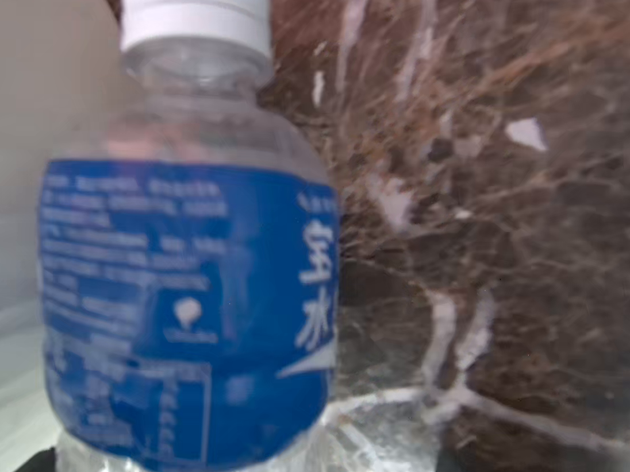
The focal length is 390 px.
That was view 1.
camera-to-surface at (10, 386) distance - 0.081 m
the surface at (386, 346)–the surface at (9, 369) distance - 0.094 m
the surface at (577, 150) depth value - 0.093 m
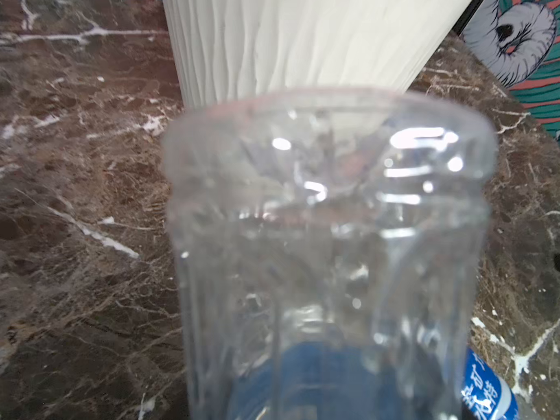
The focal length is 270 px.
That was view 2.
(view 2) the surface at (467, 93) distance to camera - 0.494 m
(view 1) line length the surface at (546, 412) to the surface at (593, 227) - 0.040 m
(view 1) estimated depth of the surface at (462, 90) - 0.098 m
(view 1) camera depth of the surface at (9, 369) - 0.079 m
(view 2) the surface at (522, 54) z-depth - 0.553 m
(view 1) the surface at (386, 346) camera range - 0.108 m
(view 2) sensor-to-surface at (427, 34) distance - 0.156 m
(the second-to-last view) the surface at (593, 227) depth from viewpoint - 0.093 m
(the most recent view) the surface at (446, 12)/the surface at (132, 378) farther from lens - the surface at (132, 378)
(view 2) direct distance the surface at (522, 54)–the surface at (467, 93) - 0.235 m
